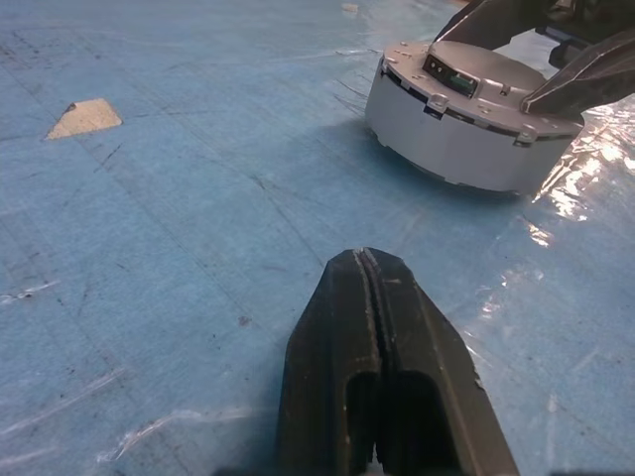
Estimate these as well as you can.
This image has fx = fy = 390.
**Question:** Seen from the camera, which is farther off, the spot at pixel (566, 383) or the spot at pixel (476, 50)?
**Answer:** The spot at pixel (476, 50), by depth.

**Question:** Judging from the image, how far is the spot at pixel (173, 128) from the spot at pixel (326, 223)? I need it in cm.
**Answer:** ~8.4 centimeters

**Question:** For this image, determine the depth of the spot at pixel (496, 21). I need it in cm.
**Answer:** It's roughly 18.9 centimeters from the lens.

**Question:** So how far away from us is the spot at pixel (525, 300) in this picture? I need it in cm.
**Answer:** Estimated at 12.9 centimeters.

